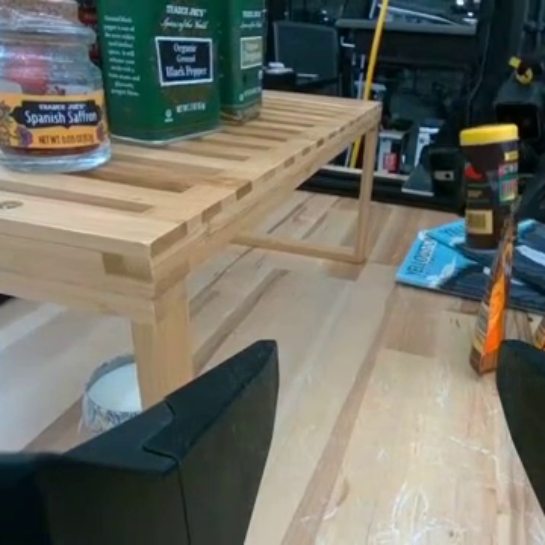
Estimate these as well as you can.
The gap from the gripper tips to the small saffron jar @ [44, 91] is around 15.7 cm.
